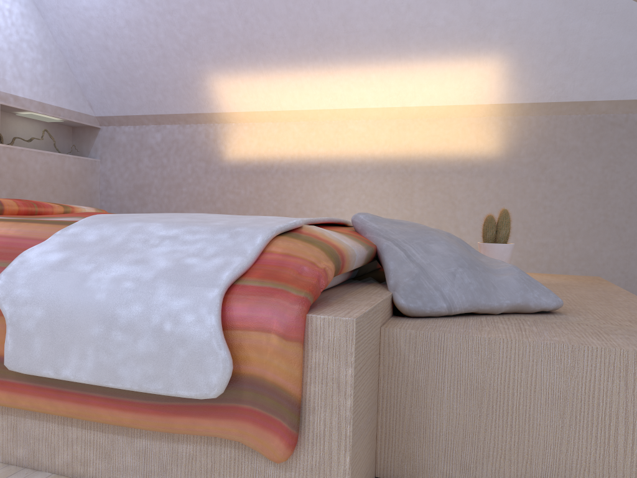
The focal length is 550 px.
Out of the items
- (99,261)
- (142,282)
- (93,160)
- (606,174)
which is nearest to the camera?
(142,282)

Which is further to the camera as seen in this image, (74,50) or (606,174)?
(74,50)

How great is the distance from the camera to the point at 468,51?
348 centimetres

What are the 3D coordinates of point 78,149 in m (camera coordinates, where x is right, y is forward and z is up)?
(-2.09, 4.80, 0.78)

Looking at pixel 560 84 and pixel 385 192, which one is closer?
pixel 560 84

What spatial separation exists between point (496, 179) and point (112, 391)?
3.27 metres

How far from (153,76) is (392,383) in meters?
3.74

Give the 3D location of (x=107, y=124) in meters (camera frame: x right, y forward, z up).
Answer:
(-1.79, 4.68, 0.97)

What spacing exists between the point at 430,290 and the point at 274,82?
308 centimetres

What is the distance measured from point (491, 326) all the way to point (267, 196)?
3266 mm

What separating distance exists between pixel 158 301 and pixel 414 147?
3225mm

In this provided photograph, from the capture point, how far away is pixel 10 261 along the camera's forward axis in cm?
113

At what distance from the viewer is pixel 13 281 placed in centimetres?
104

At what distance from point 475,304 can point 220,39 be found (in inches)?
126

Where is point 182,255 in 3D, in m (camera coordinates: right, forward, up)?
(-0.26, 1.04, -0.03)

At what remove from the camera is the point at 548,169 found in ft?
12.0

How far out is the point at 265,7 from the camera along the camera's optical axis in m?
3.59

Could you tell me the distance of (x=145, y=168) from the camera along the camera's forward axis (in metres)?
4.60

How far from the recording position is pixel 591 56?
3.32 meters

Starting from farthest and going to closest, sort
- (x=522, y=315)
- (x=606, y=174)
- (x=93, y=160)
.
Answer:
(x=93, y=160) → (x=606, y=174) → (x=522, y=315)

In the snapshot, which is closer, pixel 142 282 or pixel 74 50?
pixel 142 282

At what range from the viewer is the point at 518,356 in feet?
3.34

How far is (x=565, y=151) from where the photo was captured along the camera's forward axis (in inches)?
143
